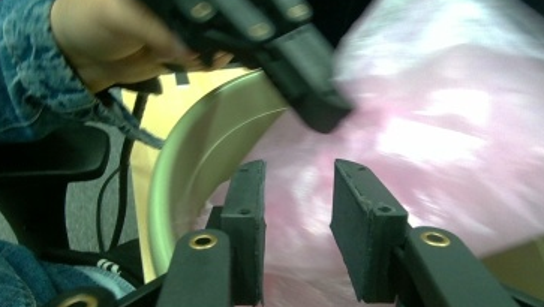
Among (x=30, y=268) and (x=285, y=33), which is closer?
(x=285, y=33)

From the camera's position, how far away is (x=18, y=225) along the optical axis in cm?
43.2

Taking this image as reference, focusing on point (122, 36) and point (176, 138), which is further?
point (122, 36)

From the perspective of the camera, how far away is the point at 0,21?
0.24 metres

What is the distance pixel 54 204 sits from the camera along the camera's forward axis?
1.387ft

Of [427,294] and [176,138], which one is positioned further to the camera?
[176,138]

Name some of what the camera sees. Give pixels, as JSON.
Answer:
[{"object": "bag", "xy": [463, 134]}]

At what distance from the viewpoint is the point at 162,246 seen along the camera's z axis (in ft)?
0.35

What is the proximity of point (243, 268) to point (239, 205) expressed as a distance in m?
0.01

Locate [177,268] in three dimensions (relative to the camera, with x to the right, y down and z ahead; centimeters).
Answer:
(-1.7, 2.1, 6.0)

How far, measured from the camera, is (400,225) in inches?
2.89

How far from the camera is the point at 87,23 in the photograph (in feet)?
0.64

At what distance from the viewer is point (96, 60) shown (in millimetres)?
222

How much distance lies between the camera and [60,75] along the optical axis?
23.9 cm

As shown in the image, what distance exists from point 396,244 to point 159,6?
12.3 centimetres

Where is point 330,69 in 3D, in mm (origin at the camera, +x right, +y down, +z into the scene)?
(23, -34, 132)

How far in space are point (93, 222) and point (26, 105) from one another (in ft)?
3.00

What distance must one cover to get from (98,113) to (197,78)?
29.5cm
